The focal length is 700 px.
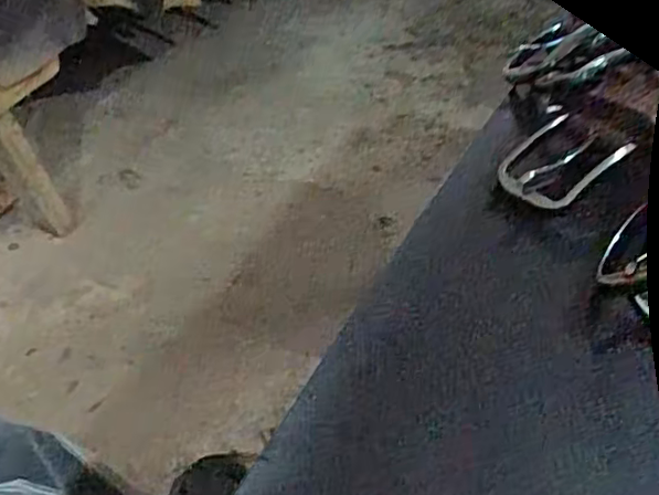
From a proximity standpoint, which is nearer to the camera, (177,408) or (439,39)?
(177,408)

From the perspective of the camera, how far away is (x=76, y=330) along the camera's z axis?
143.8 cm

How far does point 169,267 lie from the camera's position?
5.079 feet

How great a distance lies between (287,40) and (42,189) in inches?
44.75

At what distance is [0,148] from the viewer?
5.224 ft

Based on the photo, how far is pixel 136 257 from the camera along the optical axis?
1606 mm

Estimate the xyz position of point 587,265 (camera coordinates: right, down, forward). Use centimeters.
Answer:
(10.6, 0.7, 28.7)

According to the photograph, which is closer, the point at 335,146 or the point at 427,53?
the point at 335,146

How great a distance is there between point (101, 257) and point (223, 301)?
15.28 inches

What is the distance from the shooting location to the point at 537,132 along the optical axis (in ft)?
1.133

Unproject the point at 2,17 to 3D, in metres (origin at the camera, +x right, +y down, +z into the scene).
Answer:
(-0.635, -0.447, 1.355)

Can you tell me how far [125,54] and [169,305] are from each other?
102.7 centimetres

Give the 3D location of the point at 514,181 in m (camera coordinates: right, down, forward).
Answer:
(0.088, -0.031, 0.330)

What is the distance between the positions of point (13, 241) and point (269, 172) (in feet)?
2.135

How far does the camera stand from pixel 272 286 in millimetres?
1387

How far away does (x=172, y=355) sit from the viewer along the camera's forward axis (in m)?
1.340

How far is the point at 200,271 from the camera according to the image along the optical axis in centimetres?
150.5

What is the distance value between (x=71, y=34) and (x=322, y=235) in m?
0.712

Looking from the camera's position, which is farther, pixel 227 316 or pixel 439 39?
pixel 439 39

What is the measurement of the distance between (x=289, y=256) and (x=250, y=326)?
179 millimetres

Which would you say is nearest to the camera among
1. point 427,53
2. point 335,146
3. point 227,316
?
point 227,316

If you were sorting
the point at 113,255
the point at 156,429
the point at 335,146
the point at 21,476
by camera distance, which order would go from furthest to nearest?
the point at 335,146 → the point at 113,255 → the point at 156,429 → the point at 21,476

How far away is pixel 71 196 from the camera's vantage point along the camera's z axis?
1.705 meters
